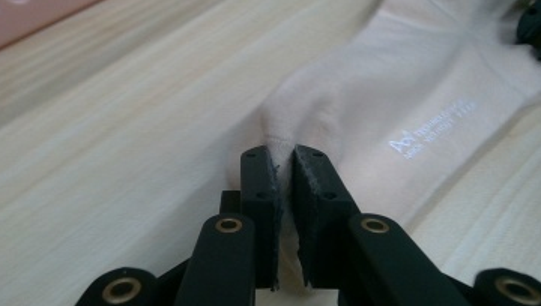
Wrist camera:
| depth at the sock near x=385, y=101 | 13.8 cm. |
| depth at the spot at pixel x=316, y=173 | 8.8 cm. |
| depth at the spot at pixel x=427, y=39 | 16.7 cm. |
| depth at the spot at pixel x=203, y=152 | 13.8 cm. |
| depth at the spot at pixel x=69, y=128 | 13.6 cm. |
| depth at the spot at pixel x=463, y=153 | 13.6 cm. |
